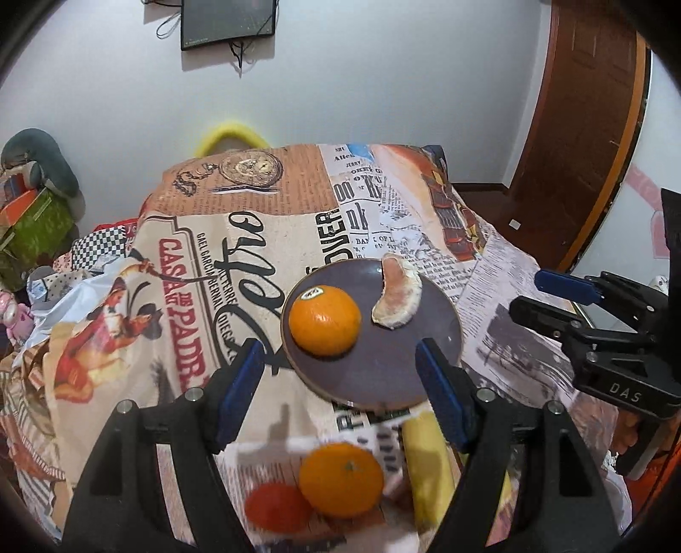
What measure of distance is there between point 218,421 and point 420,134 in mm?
1647

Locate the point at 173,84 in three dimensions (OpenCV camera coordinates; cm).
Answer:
(-72.4, -81.9, 72.3)

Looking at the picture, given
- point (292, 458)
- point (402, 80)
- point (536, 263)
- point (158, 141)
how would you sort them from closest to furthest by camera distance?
point (292, 458) < point (536, 263) < point (158, 141) < point (402, 80)

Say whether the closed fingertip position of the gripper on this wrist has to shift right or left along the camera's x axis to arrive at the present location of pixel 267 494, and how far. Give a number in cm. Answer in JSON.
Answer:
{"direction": "left", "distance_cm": 5.2}

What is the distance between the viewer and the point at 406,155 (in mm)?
545

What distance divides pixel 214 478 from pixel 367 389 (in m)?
0.196

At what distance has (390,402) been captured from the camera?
0.205 metres

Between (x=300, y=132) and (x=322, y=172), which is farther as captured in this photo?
(x=300, y=132)

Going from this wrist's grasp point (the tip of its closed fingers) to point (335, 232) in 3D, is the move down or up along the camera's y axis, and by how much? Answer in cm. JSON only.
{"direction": "up", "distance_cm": 9.7}

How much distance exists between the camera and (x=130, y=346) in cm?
20.5

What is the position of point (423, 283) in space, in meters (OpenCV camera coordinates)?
(0.103, 0.012, 0.316)

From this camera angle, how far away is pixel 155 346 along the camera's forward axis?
22.1 cm

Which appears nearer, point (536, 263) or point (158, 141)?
point (536, 263)

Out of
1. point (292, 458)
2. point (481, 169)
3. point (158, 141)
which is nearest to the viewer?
point (292, 458)

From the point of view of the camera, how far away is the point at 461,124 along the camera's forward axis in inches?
54.14

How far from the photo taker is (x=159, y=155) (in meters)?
0.926

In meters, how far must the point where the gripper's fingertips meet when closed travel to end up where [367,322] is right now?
0.157

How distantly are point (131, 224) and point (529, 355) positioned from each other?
0.919 m

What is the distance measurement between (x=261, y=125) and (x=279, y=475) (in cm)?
127.3

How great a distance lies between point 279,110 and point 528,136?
1851mm

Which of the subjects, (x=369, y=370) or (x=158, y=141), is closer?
(x=369, y=370)

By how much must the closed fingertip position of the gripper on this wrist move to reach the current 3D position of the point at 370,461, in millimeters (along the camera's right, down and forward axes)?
(22, 104, 26)

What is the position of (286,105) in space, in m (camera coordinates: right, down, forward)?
(-0.253, -0.783, 1.019)

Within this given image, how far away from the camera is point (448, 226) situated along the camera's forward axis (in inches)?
16.75

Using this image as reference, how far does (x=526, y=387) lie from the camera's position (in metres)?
0.230

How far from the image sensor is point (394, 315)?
274 mm

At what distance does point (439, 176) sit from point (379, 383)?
1.652 ft
